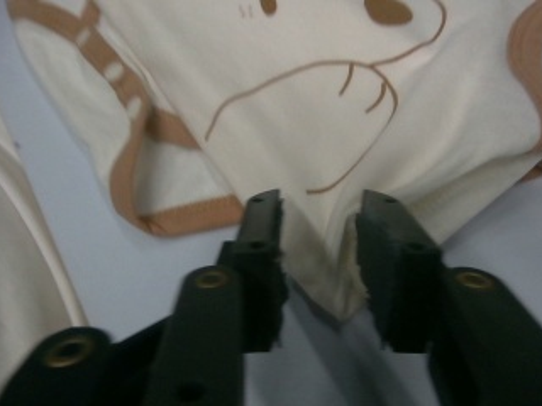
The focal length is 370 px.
Operator: How far apart, point to point, are pixel (x=83, y=156) and pixel (x=68, y=51) (centimetres)? Format: JSON
Robot: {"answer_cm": 6.0}
Operator: Compute the depth of pixel (x=182, y=100) in camera coordinates. Give it in centimetres. Format: JSON
Robot: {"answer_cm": 15.1}
Operator: Could you figure out which of pixel (x=83, y=156) and pixel (x=319, y=212) is farther away? Format: JSON
Robot: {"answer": "pixel (x=83, y=156)"}
Operator: What's the distance from my viewpoint to pixel (x=498, y=212) (centimetres)? Format: JSON
Robot: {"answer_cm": 11.2}
Operator: Now determine: pixel (x=520, y=161) or pixel (x=68, y=51), which is farther from the camera? Format: JSON
Robot: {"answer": "pixel (x=68, y=51)"}
Operator: Given 5 centimeters, is pixel (x=75, y=286) nearer the camera than that? Format: JSON
Robot: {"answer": false}
